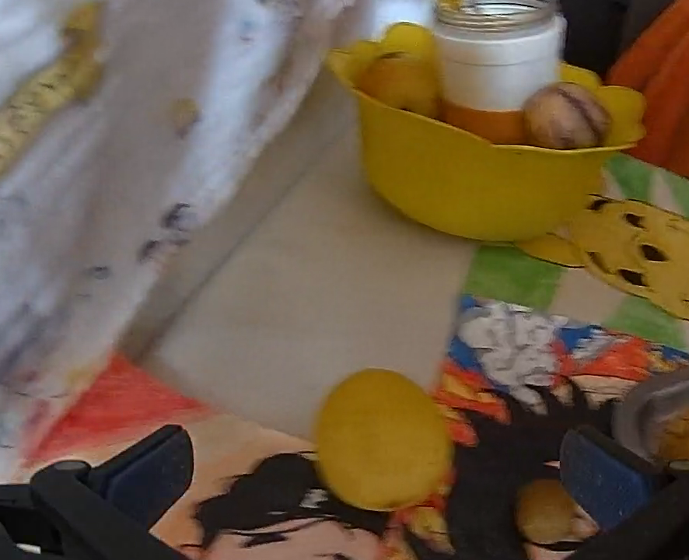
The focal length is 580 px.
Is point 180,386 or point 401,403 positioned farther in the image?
point 180,386

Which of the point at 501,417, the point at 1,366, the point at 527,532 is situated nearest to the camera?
the point at 1,366

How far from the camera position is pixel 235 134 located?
0.874ft

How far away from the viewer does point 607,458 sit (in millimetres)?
113

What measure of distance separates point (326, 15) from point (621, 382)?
277 millimetres

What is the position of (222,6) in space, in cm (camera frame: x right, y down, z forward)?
(-5.5, -12.0, 23.1)

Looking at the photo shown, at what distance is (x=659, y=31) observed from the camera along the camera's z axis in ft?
1.942

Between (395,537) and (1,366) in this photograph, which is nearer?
(1,366)

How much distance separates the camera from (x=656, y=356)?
30.4 cm

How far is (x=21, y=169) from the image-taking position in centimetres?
12.8

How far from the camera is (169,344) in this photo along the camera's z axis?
296 millimetres

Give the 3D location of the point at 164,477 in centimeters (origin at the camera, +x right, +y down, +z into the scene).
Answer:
(-4.2, 4.5, 12.3)

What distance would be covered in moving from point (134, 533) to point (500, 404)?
0.238 meters

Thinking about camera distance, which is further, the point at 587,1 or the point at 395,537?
the point at 587,1

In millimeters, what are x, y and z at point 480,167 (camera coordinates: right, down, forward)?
(77, -64, 316)

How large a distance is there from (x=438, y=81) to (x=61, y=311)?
27.5 cm

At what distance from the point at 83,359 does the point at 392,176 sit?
226 millimetres

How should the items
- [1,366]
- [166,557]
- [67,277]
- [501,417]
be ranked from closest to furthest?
[166,557], [1,366], [67,277], [501,417]

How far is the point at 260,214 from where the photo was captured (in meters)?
0.382

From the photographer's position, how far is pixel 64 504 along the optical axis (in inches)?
3.13

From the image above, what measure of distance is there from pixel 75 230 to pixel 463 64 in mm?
247

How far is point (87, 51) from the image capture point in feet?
0.449

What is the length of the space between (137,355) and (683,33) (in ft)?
2.284
